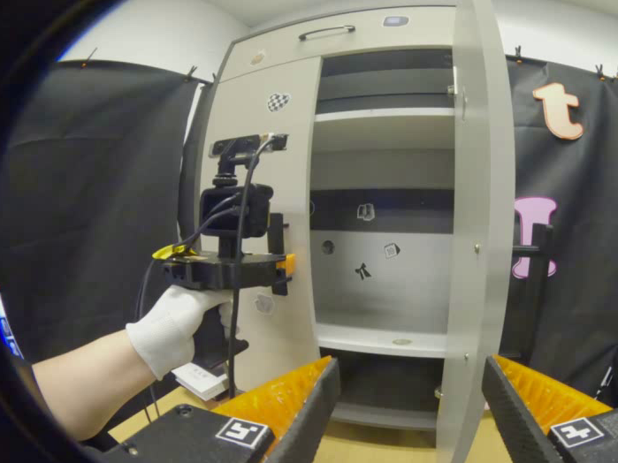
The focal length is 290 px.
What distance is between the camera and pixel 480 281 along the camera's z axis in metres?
0.155

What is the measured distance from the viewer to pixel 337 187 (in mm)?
733

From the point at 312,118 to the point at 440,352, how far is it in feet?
1.682

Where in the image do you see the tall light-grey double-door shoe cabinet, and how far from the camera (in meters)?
[370,43], 0.405 meters

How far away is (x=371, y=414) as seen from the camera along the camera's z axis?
49.2 centimetres

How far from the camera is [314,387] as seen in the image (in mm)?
116

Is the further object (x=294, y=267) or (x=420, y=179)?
(x=420, y=179)

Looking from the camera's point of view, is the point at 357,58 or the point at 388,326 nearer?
the point at 357,58

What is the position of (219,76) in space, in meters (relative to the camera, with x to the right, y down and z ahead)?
(-0.246, -0.398, 0.546)

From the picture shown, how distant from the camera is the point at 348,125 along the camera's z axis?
0.466 metres

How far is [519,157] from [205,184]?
0.901 m

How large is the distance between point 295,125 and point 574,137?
3.031 feet

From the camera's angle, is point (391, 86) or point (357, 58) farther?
point (391, 86)

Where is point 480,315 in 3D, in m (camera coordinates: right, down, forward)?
(0.106, 0.061, 0.147)

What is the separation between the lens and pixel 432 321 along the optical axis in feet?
2.034

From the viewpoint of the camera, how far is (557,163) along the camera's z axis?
639 millimetres

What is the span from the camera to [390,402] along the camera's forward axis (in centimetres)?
52.2

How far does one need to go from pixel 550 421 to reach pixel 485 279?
0.340 ft
